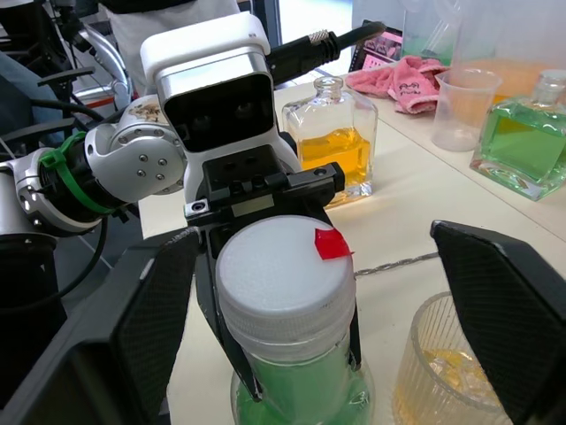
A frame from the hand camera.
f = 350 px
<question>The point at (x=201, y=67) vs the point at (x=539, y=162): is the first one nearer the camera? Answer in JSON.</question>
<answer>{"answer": true}</answer>
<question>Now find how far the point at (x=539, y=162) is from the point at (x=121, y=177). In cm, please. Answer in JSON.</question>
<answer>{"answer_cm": 41.5}</answer>
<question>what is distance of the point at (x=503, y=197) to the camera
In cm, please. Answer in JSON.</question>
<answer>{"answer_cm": 40.4}</answer>
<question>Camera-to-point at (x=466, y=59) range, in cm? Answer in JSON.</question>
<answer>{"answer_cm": 52.1}</answer>
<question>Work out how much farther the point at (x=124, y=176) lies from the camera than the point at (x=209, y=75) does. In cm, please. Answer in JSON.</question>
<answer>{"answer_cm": 11.4}</answer>
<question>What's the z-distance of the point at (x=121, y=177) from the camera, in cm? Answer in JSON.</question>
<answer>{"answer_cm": 23.1}</answer>
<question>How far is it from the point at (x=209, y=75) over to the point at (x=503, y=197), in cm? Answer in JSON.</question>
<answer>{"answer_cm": 40.5}</answer>
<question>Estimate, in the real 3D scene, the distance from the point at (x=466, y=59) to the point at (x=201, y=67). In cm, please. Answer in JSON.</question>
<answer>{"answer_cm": 53.7}</answer>
